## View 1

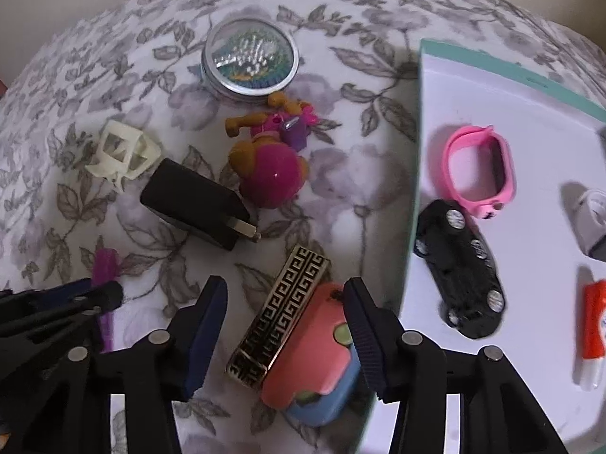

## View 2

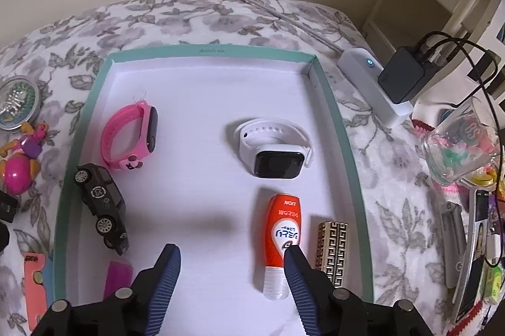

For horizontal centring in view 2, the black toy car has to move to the right.
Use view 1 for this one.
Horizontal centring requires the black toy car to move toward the left.
